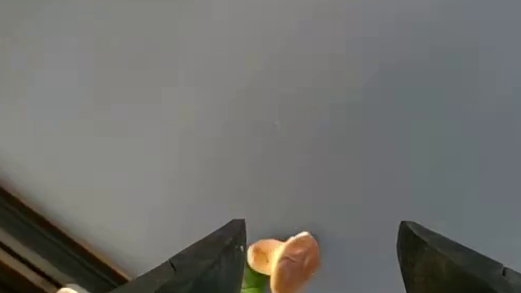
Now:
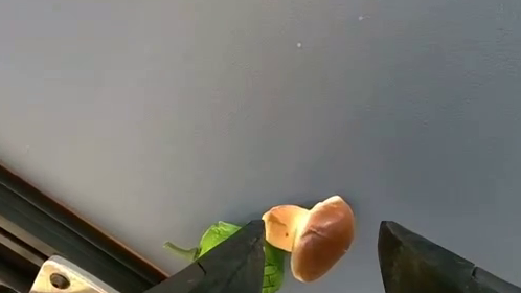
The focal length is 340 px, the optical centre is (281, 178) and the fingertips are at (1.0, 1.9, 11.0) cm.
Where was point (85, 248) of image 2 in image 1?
[97, 280]
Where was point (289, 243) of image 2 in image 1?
[268, 268]
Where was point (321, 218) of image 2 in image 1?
[293, 248]
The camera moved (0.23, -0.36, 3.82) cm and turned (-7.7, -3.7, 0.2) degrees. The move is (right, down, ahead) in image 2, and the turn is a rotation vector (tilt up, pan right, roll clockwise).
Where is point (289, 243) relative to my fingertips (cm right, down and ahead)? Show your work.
Same point in image 1: (268, 268)
Lens distortion: small
Corrected for the turn = (268, 268) rotated by (7.7, 3.7, -0.2) degrees = (290, 220)
Parallax in y = 220 − 243 = -23 px
Pixels from centre = 220 − 178 = 42 px
Depth = (focal length × move down − pixels from centre × move ahead) / parallax = (340 × (-0.36) − 42 × 3.82) / (-23) = (-122.4 − 160.44) / (-23) = -282.84 / (-23) = 12.3 cm
Right of the camera = (x − centre x) × depth / focal length = (289 − 281) × 12.3 / 340 = 0.3 cm
Down from the camera = (y − centre y) × depth / focal length = (243 − 178) × 12.3 / 340 = 2.4 cm
Offset = (right, down, depth) − fingertips = (0.3, 2.4, 12.3) − (1.0, 1.9, 11.0) = (-0.7, 0.5, 1.3) cm
Between the fingers? maybe
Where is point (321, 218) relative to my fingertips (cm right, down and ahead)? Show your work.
Same point in image 1: (293, 248)
Lens distortion: small
Corrected for the turn = (293, 248) rotated by (7.7, 3.7, -0.2) degrees = (315, 201)
Parallax in y = 201 − 218 = -17 px
Pixels from centre = 201 − 178 = 23 px
Depth = (focal length × move down − pixels from centre × move ahead) / parallax = (340 × (-0.36) − 23 × 3.82) / (-17) = (-122.4 − 87.86) / (-17) = -210.26 / (-17) = 12.4 cm
Right of the camera = (x − centre x) × depth / focal length = (321 − 281) × 12.4 / 340 = 1.5 cm
Down from the camera = (y − centre y) × depth / focal length = (218 − 178) × 12.4 / 340 = 1.5 cm
Offset = (right, down, depth) − fingertips = (1.5, 1.5, 12.4) − (1.0, 1.9, 11.0) = (0.5, -0.4, 1.4) cm
Between the fingers? no
